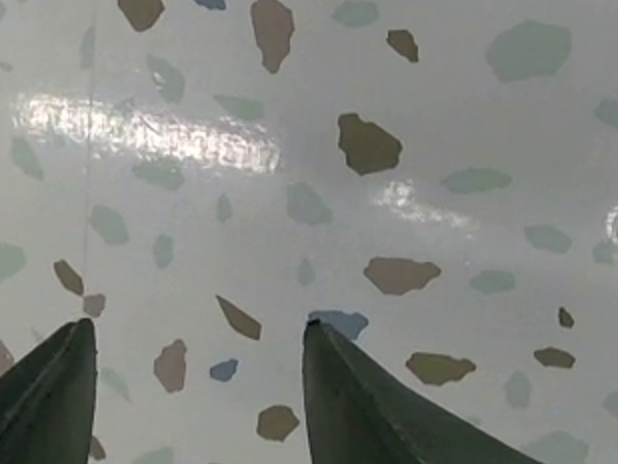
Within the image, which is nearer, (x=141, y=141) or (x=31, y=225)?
(x=141, y=141)

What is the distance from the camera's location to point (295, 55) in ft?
0.711

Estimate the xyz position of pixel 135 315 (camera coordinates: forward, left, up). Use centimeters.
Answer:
(25.8, 5.8, -2.8)

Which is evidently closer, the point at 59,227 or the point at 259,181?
the point at 259,181

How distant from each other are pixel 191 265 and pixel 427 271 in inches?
2.85

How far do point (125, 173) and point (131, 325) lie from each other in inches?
2.09

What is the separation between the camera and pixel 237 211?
0.236 m

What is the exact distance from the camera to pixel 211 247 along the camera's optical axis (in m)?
0.243

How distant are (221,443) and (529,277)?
0.116m

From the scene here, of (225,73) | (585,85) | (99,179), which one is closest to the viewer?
(585,85)

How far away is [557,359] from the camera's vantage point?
0.227 meters

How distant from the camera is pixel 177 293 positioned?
0.824 feet

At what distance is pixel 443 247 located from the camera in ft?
0.736

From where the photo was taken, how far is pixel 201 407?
0.263m

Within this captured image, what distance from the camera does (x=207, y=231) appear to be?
0.791 feet

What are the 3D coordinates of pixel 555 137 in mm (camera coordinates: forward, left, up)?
(208, -61, 24)

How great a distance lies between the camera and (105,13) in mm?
226

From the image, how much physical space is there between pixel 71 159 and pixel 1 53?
0.040 m

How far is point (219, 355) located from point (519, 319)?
9.3 cm

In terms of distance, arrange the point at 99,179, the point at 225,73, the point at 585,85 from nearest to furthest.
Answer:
the point at 585,85
the point at 225,73
the point at 99,179

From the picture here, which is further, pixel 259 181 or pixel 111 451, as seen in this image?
pixel 111 451

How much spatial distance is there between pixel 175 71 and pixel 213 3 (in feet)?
0.074

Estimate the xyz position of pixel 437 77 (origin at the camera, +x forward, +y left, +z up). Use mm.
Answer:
(210, -32, 40)
